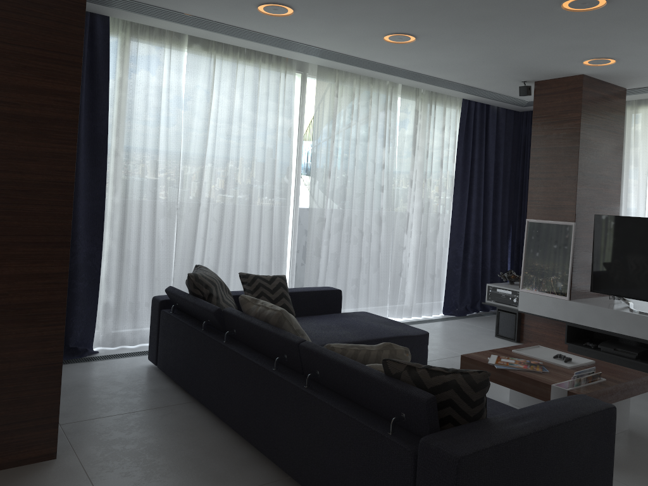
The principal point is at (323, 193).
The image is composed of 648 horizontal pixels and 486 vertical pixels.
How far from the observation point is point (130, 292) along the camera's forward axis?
4474 mm

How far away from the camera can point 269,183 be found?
204 inches

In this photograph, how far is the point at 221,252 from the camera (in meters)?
4.93

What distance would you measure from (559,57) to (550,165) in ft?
3.67

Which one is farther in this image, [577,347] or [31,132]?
[577,347]

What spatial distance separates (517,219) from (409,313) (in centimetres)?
204

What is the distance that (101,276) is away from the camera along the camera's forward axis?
14.3 feet

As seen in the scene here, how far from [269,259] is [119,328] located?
1422 mm

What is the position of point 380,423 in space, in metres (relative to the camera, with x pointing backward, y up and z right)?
(-2.13, -0.88, 0.21)

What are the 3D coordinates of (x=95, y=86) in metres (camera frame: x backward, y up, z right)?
(-4.21, 0.80, -1.72)

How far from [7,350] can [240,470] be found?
1.18 m

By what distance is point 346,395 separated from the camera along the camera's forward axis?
2.37 meters

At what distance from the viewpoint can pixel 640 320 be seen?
4.50m

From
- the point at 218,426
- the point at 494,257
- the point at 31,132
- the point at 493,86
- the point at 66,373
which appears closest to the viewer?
the point at 31,132

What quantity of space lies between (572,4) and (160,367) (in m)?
3.56

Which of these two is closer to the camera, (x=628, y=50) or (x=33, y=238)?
(x=33, y=238)

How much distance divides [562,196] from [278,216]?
2634mm

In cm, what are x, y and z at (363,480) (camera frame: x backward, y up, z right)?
(-210, -108, 15)

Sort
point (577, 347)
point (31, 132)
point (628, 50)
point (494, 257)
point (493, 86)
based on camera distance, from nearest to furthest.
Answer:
1. point (31, 132)
2. point (628, 50)
3. point (577, 347)
4. point (493, 86)
5. point (494, 257)

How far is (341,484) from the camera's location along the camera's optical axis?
86.8 inches

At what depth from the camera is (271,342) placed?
9.32ft

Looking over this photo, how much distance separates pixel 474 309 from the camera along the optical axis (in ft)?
22.5

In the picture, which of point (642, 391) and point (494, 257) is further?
point (494, 257)
